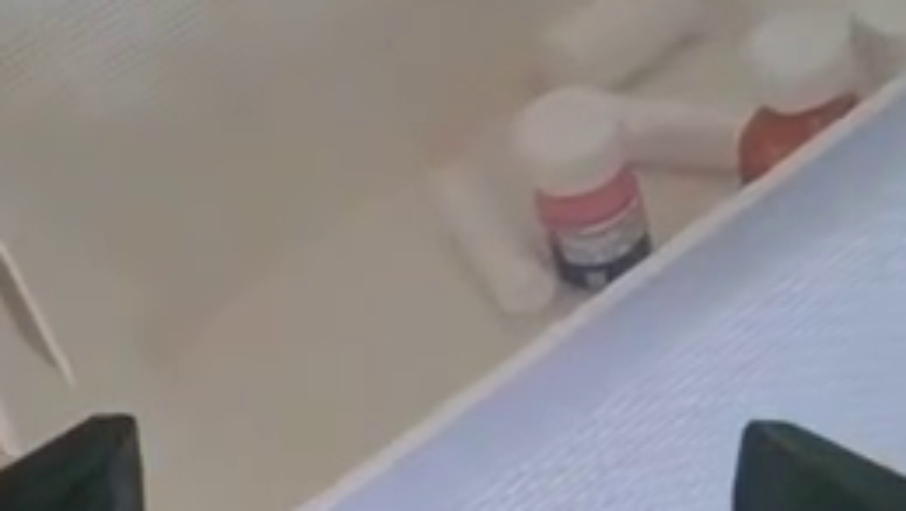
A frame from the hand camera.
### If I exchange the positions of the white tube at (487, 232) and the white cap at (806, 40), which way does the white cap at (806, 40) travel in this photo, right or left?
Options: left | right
left

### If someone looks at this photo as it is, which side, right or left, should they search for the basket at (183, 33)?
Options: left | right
left

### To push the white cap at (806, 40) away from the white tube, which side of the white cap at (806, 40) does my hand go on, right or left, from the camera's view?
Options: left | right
left

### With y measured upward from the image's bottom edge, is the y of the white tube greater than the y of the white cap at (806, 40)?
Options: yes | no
no

